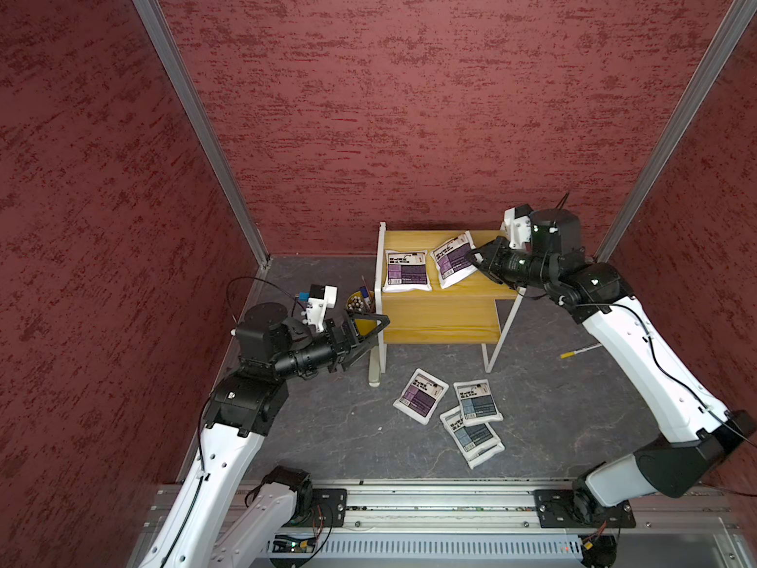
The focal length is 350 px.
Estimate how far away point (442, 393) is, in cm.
91.4
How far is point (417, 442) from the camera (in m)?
0.845
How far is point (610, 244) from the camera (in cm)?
120.7
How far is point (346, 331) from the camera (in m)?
0.537
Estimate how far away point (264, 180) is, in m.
1.040
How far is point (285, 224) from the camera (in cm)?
117.2
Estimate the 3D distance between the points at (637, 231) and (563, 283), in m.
0.763
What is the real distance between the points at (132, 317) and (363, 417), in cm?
53.5
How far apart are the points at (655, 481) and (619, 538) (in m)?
0.363
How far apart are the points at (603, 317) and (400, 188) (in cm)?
74.7
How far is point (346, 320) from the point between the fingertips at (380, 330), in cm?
10.1
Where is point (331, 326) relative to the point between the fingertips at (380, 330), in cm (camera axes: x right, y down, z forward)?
-6.9, -1.6, -7.6
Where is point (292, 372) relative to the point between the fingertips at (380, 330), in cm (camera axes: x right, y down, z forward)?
-12.5, 5.3, -9.1
